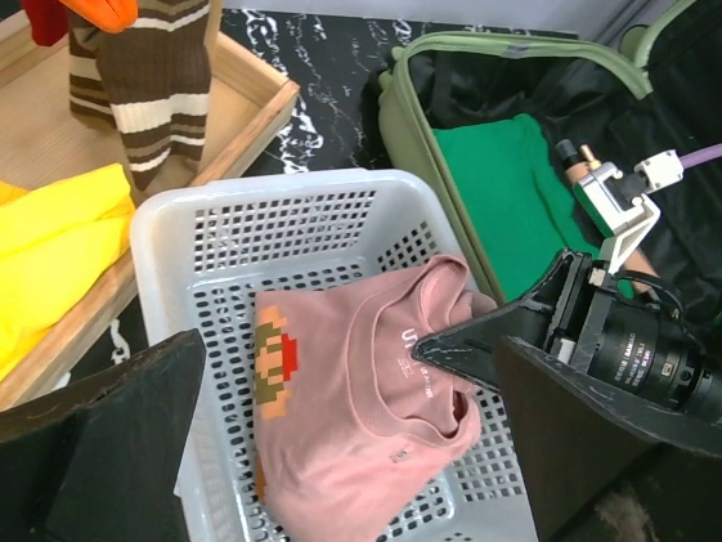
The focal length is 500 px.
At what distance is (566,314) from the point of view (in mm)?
296

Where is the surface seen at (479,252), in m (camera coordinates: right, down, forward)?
(0.104, -0.016, 0.441)

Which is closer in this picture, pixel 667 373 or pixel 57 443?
pixel 57 443

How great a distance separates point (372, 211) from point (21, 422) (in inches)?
16.09

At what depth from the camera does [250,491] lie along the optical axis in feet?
1.307

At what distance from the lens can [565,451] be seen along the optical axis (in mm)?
101

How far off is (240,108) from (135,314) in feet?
0.832

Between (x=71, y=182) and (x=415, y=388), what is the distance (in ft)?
0.948

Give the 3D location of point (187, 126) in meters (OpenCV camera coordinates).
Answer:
(-0.141, -0.117, 0.405)

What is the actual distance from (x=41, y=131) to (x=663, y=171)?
50.6cm

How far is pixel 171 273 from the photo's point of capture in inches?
15.32

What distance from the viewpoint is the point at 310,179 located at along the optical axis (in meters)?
0.419

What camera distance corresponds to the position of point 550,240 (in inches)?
22.61

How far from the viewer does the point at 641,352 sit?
282 mm

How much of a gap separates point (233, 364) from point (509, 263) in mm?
300

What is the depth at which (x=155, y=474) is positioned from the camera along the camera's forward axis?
110 millimetres

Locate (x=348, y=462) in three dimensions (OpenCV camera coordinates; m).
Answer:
(-0.009, 0.142, 0.368)

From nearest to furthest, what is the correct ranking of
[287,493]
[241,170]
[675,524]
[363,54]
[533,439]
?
[675,524], [533,439], [287,493], [241,170], [363,54]

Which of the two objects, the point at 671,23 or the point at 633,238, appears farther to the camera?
the point at 671,23

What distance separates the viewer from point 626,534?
78 mm

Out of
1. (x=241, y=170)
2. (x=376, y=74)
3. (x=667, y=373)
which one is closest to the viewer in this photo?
(x=667, y=373)

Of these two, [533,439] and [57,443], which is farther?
[533,439]

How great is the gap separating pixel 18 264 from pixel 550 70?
25.64 inches
